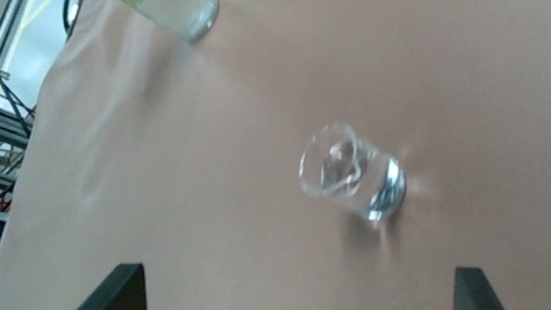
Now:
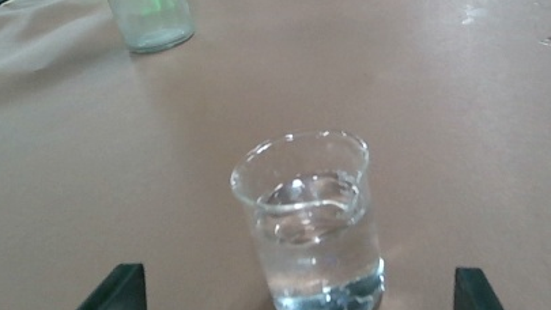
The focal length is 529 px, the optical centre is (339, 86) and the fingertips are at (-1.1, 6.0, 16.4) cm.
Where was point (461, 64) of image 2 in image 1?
out of view
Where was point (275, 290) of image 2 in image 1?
[353, 209]
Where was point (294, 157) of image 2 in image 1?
[322, 149]
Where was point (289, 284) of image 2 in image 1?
[357, 205]
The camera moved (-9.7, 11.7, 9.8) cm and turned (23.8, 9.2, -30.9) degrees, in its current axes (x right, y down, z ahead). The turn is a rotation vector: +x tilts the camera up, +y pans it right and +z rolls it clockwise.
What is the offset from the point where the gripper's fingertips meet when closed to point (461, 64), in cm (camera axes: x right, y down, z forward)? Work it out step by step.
Match in image 1: out of view, so can't triangulate
Estimated depth ≈ 37.2 cm
Right of the camera = (x - centre x) · depth / focal length = (461 - 339) · 37.2 / 529 = 8.6 cm
Down from the camera = (y - centre y) · depth / focal length = (64 - 86) · 37.2 / 529 = -1.5 cm
Offset = (right, down, depth) - fingertips = (8.6, -1.5, 37.2) - (-1.1, 6.0, 16.4) = (9.7, -7.5, 20.8) cm
Between the fingers? no
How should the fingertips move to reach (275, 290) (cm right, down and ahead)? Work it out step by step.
Match in image 1: (353, 209)
Lens distortion: small
Without the rotation = (353, 209) rotated by (-23.8, -9.2, 30.9) degrees = (116, 437)
Disparity in x = 116 - 275 = -159 px
Pixels from centre = 116 - 339 = -223 px
Depth = (focal length · move right - pixels from centre · move ahead) / disparity = (529 · (-9.7) - (-223) · 9.8) / (-159) = (-5131.3 - (-2185.4)) / (-159) = -2945.9 / (-159) = 18.5 cm
Right of the camera = (x - centre x) · depth / focal length = (275 - 339) · 18.5 / 529 = -2.2 cm
Down from the camera = (y - centre y) · depth / focal length = (290 - 86) · 18.5 / 529 = 7.1 cm
Offset = (right, down, depth) - fingertips = (-2.2, 7.1, 18.5) - (-1.1, 6.0, 16.4) = (-1.1, 1.1, 2.1) cm
Between the fingers? no
